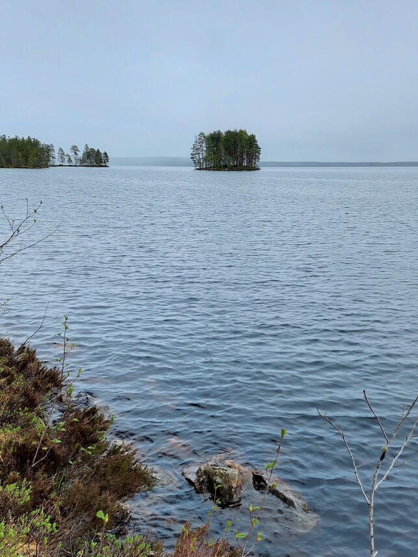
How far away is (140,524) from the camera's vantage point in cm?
660

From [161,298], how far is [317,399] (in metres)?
10.1

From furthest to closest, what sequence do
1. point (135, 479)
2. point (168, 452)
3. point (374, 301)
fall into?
point (374, 301) → point (168, 452) → point (135, 479)

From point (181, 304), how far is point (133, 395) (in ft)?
26.5

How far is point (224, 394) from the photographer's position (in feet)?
36.8

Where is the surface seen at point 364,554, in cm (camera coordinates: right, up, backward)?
(219, -389, -630)

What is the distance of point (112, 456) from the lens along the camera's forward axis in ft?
25.8

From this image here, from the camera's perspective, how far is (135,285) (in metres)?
21.6

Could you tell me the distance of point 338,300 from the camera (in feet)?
62.4

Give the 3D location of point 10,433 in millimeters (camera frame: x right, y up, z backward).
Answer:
(-2870, -2249, -6768)

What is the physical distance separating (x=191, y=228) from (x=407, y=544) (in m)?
37.0

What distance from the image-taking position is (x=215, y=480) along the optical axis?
7484mm

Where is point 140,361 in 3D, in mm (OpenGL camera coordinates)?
(-1911, -2359, -13118)

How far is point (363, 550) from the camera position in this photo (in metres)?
6.36

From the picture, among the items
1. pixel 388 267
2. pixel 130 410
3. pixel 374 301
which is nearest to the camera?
pixel 130 410

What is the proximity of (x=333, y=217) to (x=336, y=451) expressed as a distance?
1717 inches

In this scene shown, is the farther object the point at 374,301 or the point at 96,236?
the point at 96,236

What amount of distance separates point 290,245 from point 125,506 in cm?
2794

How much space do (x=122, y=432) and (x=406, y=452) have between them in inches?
221

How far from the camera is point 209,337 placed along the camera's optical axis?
1506 centimetres

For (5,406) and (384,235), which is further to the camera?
(384,235)

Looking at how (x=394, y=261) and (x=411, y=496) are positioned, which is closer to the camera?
(x=411, y=496)

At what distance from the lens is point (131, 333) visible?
1539 cm
